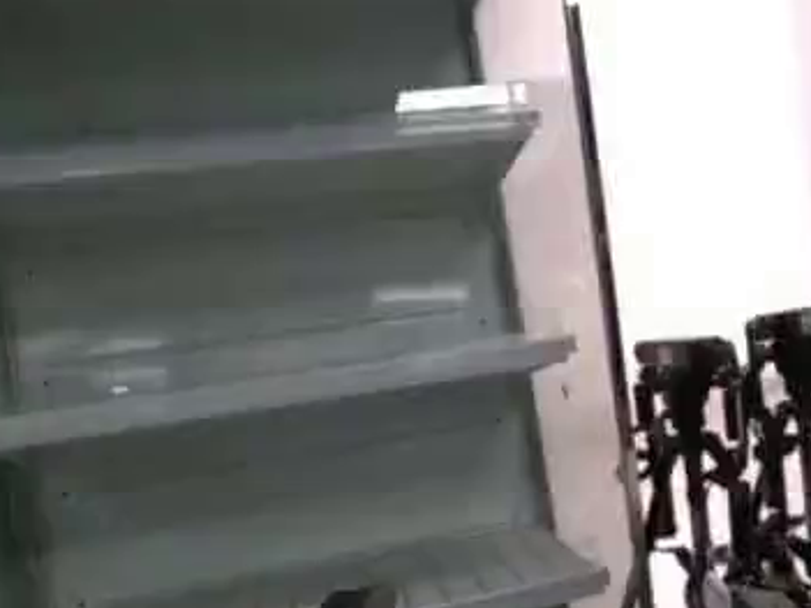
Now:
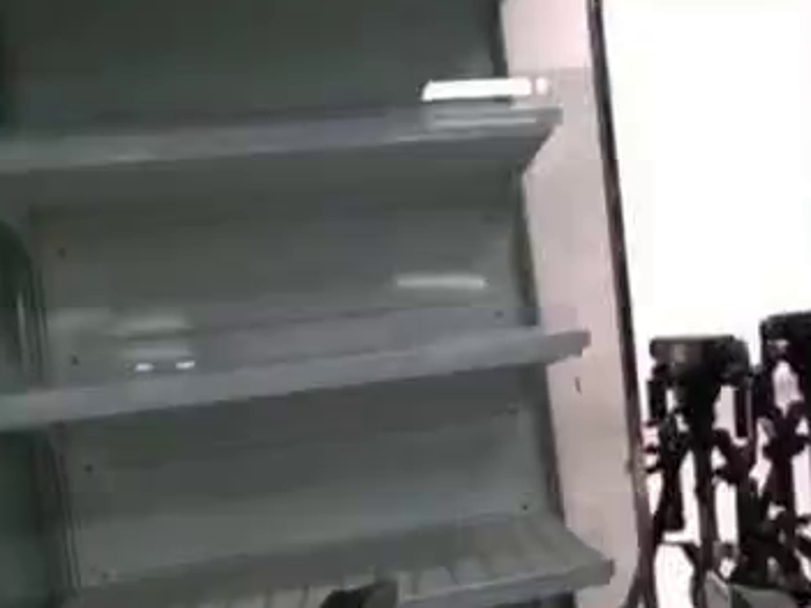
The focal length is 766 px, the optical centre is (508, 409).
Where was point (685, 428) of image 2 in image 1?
[673, 432]
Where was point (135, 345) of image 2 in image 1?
[110, 366]
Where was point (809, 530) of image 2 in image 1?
[802, 531]
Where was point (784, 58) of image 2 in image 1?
[758, 60]
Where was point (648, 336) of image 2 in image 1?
[633, 340]
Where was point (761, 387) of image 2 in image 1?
[749, 388]
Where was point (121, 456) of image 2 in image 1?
[97, 480]
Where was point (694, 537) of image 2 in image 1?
[686, 542]
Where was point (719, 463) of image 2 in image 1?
[710, 466]
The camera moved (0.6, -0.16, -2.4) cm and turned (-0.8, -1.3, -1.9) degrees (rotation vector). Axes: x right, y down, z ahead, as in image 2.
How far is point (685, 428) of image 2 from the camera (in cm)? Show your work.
In image 1: (673, 432)
Lens distortion: small
Corrected for the turn = (673, 432) rotated by (0.8, 1.3, 1.9) degrees = (691, 427)
Parallax in x = 691 - 685 = 6 px, too small to triangulate
Depth ≈ 141.2 cm
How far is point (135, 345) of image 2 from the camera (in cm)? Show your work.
In image 1: (110, 366)
Lens distortion: small
Corrected for the turn = (110, 366) rotated by (0.8, 1.3, 1.9) degrees = (133, 343)
Parallax in x = 133 - 135 = -2 px, too small to triangulate
Depth ≈ 138.7 cm
